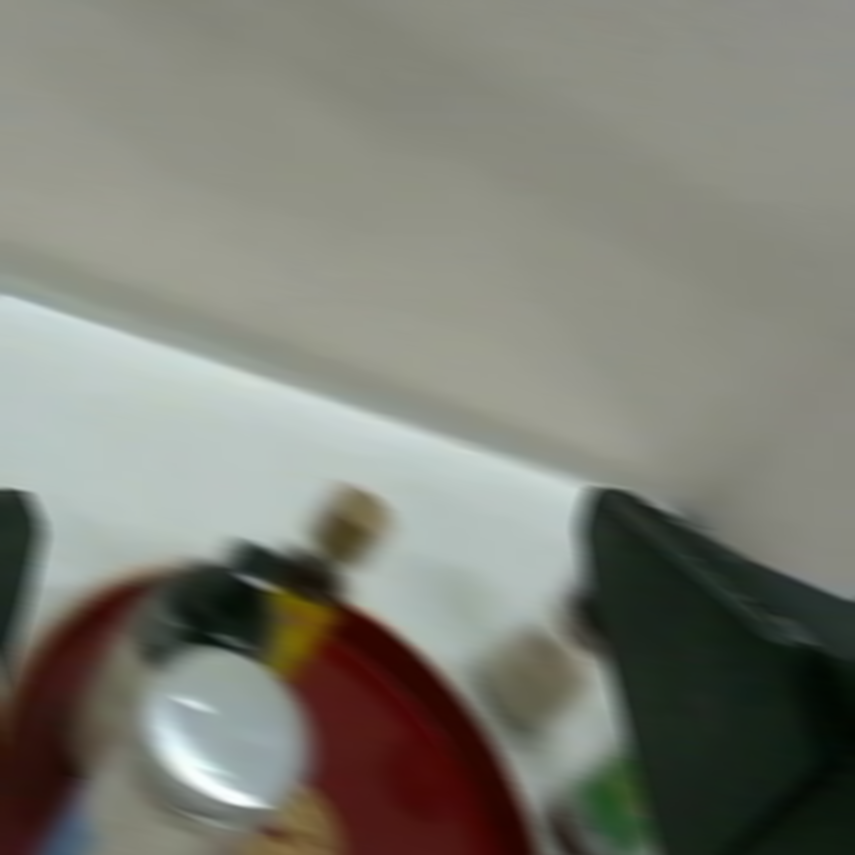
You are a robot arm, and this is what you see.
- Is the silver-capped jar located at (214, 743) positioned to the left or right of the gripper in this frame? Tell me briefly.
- Left, I think.
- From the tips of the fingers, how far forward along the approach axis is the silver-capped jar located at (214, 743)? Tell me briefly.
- Around 24 mm to go.
